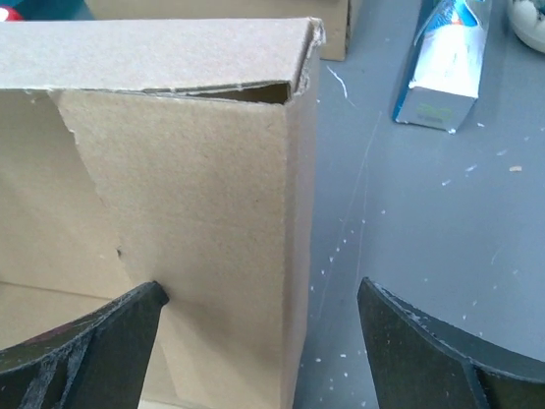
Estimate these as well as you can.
* **the box at [338, 13] left/right of gripper:** right
* **the box at [338, 13] approach-axis distance ahead of gripper:** 252mm
